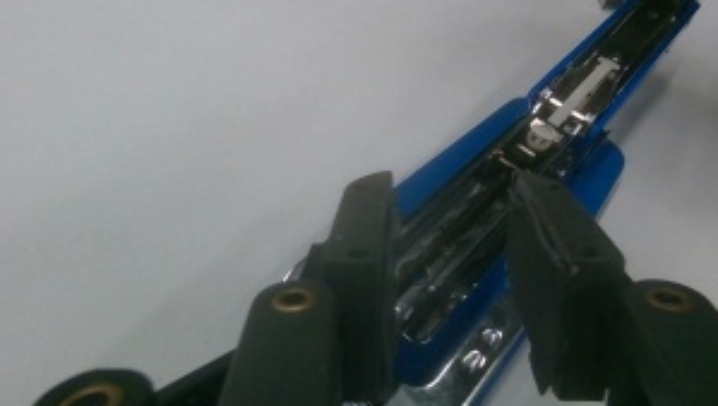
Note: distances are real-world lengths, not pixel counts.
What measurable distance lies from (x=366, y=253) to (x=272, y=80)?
5.58 inches

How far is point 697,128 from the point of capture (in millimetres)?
209

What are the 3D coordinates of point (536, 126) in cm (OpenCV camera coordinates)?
(5.3, -2.3, 15.1)

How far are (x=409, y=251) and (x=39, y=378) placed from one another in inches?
3.56

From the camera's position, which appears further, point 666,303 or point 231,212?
point 231,212

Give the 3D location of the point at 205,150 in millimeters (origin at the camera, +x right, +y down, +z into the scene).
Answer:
(-50, -18, 176)

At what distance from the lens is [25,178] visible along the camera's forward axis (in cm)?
16.2

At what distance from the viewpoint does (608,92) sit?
0.544 feet

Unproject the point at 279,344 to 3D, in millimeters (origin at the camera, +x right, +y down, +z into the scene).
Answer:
(-9, 16, 62)

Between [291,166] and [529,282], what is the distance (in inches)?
4.19

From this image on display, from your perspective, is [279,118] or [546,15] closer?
[279,118]

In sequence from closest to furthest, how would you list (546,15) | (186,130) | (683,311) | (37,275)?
(683,311), (37,275), (186,130), (546,15)

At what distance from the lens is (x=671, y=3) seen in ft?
0.655

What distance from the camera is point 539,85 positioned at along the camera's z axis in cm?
16.3

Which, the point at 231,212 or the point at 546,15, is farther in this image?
the point at 546,15

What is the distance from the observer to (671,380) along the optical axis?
0.171 feet

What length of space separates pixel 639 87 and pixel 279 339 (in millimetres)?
221

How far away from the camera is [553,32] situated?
0.805 ft

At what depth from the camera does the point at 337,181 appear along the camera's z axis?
0.173 metres

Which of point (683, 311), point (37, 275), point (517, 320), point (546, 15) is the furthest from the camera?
point (546, 15)

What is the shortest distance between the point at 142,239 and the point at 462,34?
0.163 metres

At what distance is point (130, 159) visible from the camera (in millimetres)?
171

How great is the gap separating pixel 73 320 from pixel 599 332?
12.4 cm
